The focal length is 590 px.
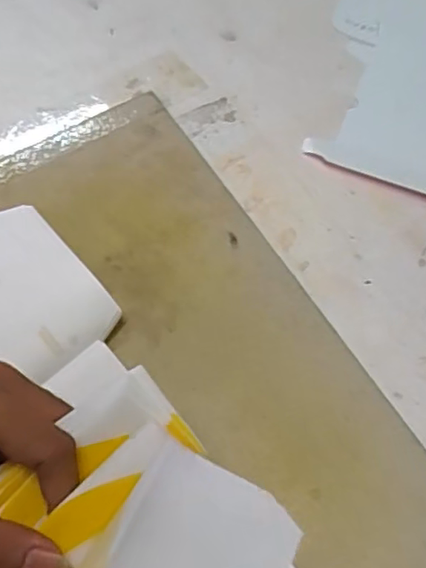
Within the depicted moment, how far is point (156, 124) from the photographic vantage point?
1.355ft

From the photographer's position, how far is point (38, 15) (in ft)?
1.503

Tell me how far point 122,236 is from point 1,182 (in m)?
0.098

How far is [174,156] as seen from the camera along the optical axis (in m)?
0.398

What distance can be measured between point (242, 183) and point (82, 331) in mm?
146

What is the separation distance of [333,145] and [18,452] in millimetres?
282

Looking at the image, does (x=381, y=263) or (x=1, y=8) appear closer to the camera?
(x=381, y=263)

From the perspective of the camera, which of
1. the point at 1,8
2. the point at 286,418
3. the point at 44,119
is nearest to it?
the point at 286,418

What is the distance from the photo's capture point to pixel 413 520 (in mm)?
305

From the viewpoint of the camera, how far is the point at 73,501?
0.803ft

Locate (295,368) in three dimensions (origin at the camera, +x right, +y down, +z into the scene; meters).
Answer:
(0.048, 0.049, 0.342)

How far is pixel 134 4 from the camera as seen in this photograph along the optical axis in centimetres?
45.9

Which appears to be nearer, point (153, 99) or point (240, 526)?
point (240, 526)

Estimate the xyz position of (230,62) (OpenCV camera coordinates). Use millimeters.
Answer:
(13, -162, 437)

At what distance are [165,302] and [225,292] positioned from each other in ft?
0.122

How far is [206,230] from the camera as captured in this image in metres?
0.376

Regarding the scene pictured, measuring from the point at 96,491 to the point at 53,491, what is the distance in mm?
18

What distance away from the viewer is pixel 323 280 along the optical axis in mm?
368

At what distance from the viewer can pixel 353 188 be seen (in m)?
0.393

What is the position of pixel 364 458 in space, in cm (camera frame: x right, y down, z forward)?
(8.4, 9.7, 32.2)

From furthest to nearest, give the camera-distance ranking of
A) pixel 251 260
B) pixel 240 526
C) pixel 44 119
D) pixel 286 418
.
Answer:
pixel 44 119 → pixel 251 260 → pixel 286 418 → pixel 240 526

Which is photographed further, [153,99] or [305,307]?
[153,99]

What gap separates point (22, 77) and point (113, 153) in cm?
10.0
